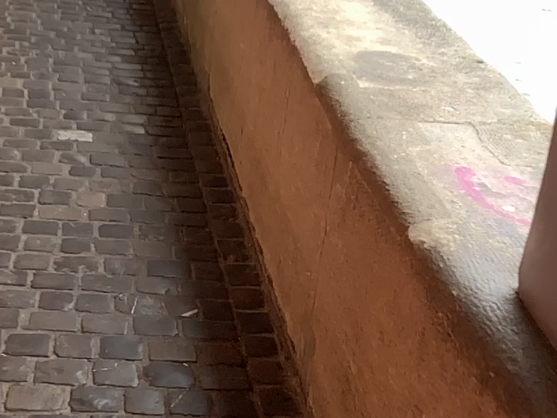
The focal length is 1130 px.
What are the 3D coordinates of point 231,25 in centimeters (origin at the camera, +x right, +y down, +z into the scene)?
(-14, -56, 347)

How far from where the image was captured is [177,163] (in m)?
3.43

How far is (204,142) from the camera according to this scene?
3581 millimetres

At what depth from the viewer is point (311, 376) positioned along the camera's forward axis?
2.27 metres

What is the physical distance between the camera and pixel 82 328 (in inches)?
97.5

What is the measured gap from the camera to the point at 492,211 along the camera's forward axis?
180 centimetres

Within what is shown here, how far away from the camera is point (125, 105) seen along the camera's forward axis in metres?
3.84

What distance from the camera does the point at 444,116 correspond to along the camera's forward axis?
2.19 metres

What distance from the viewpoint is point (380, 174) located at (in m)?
1.93

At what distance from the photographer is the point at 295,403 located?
2.31 m
